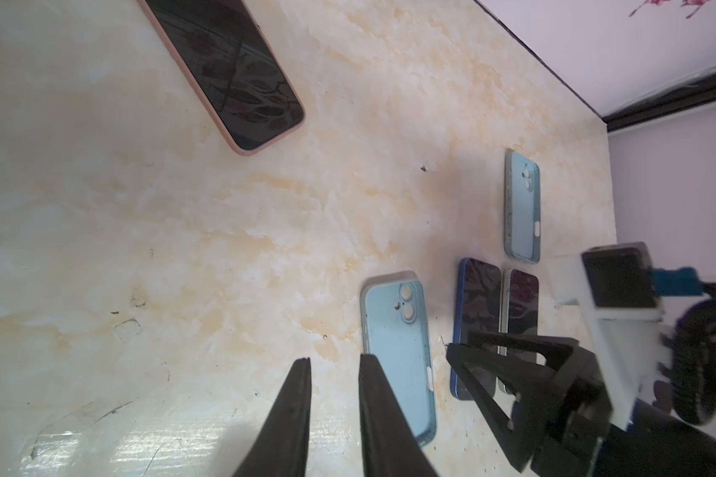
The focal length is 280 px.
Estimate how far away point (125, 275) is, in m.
0.18
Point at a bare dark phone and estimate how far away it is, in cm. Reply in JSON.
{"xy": [520, 285], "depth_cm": 38.3}
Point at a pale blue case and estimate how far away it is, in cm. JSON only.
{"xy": [523, 195], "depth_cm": 42.6}
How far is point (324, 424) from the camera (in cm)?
23.6
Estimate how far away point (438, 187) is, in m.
0.34
